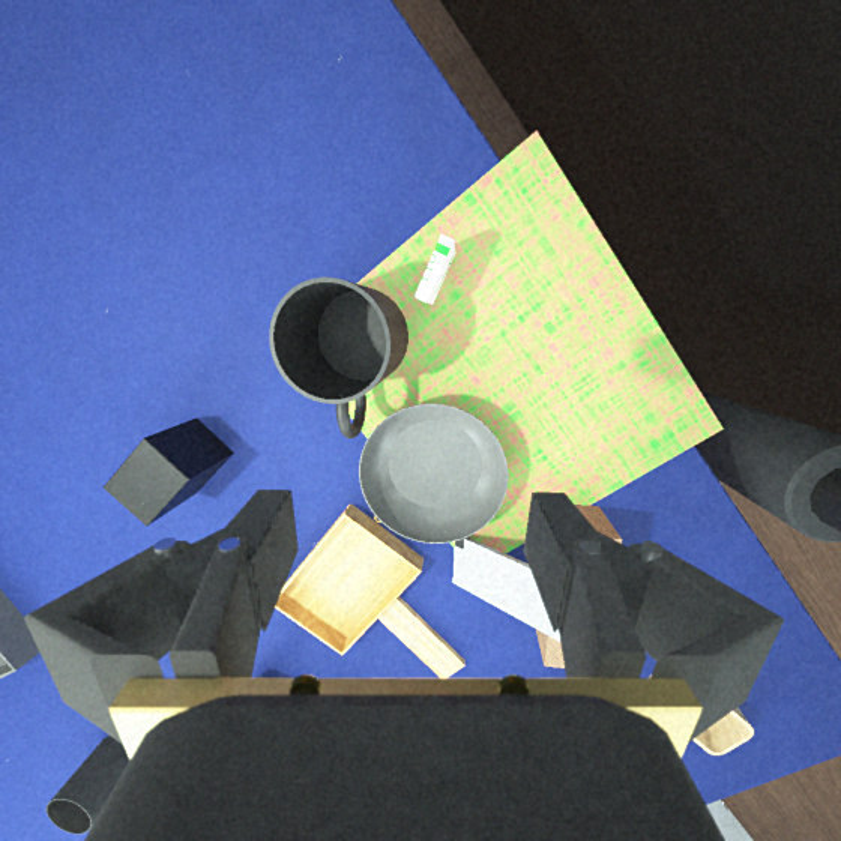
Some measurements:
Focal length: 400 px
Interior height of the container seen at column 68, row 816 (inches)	2.6
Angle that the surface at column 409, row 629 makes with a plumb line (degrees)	90
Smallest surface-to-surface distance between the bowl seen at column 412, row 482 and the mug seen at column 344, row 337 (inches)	0.4
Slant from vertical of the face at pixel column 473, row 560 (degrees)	55
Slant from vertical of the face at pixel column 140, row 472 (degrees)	90
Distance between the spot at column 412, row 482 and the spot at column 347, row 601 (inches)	6.3
